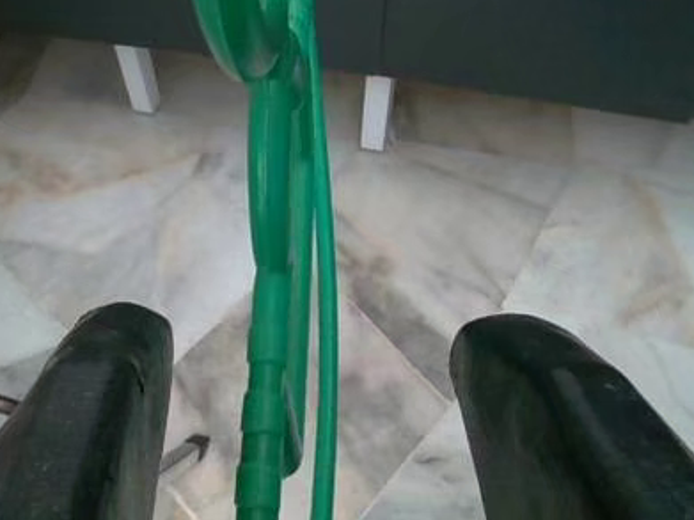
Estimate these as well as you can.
Let me know the depth of pixel column 668, row 313. Use centimetres.
Answer: 97.9 centimeters
Need depth of pixel column 421, row 345 from the camera. Use centimetres.
Answer: 93.3 centimeters
Give me the range from the camera to pixel column 212, row 146. Use centimetres.
Answer: 111.3 centimeters
Less than 20 centimeters between the lens and pixel column 552, row 462? True or false?
Answer: true
